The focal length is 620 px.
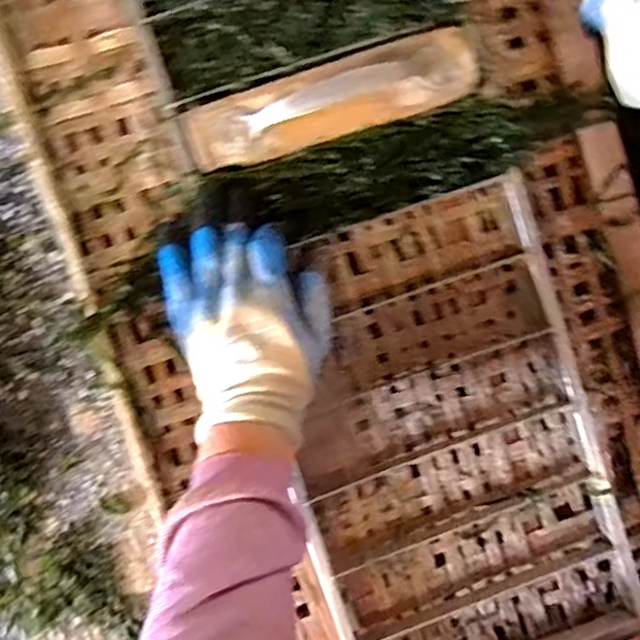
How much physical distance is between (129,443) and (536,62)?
1.471 feet

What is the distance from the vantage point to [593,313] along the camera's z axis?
540 mm

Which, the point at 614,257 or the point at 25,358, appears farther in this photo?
the point at 614,257

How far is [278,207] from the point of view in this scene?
472 millimetres

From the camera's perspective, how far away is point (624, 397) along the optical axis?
527 millimetres

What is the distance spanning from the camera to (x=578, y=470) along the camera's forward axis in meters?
0.507

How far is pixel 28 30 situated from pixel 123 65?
0.075 metres

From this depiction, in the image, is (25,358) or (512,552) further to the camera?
(512,552)

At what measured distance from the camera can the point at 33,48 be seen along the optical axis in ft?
1.552

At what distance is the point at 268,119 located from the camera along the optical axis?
0.454 metres

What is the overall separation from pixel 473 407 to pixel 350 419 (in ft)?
0.343

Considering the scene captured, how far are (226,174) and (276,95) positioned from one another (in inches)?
2.69

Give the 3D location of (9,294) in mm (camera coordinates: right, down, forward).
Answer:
(-230, -18, 456)

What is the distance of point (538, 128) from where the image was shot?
20.08 inches

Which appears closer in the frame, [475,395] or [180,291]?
[180,291]

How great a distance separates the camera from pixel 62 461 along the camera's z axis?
462 millimetres

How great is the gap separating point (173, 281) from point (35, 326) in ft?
0.372

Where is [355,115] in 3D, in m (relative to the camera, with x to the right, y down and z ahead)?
(0.026, -0.152, 0.466)

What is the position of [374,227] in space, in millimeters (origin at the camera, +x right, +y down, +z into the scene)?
(44, -74, 501)

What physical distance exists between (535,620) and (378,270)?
331 mm

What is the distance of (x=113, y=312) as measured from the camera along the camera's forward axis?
47.0cm
